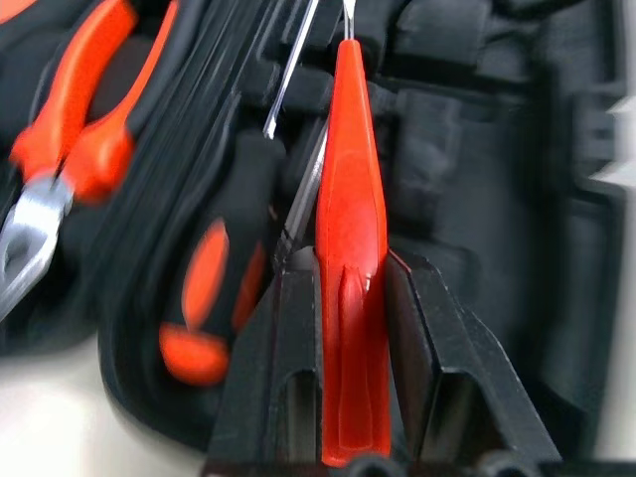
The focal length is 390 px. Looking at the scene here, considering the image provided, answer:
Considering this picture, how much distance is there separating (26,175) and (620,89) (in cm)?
20.0

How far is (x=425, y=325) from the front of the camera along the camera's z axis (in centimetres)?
6.5

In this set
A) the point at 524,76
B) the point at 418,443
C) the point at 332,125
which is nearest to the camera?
the point at 418,443

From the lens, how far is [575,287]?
108mm

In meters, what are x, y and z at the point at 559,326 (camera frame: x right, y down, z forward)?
(0.066, 0.024, 0.105)

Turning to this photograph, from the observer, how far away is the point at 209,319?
10.7 cm

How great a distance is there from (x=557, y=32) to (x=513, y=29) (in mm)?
17

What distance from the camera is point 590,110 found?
12.7 cm

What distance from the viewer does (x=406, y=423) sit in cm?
7.1

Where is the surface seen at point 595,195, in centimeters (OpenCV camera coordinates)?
(8.4, -1.4, 11.7)

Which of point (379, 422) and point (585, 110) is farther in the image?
point (585, 110)

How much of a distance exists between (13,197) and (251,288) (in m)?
0.089

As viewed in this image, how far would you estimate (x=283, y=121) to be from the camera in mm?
140

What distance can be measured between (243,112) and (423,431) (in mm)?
114

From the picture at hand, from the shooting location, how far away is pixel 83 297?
109 millimetres

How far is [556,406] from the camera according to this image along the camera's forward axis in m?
0.097

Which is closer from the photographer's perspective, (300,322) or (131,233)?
(300,322)

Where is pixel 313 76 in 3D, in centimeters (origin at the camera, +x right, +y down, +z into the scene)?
(-0.1, -5.9, 14.0)

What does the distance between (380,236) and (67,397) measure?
98mm

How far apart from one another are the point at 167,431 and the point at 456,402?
0.255ft

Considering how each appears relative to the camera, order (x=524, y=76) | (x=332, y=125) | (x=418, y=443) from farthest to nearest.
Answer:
(x=524, y=76) → (x=332, y=125) → (x=418, y=443)

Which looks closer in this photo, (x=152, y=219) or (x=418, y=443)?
(x=418, y=443)

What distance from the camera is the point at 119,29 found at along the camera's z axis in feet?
0.526
